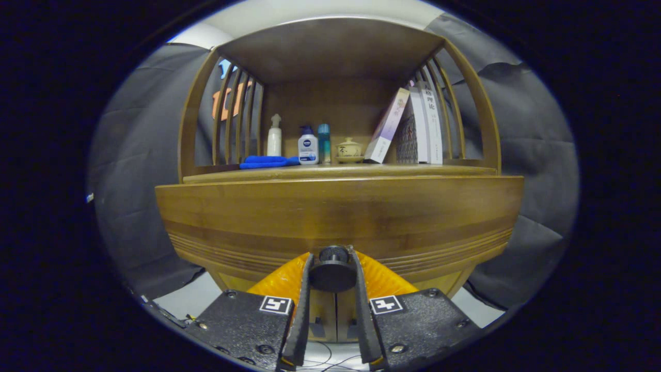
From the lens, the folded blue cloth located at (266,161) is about 15.7 inches away.
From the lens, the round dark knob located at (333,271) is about 4.2 inches away.
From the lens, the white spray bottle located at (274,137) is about 18.9 inches away.
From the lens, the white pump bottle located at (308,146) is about 19.3 inches away.
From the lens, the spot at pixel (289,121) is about 20.4 inches away.
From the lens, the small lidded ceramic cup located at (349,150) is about 17.7 inches away.
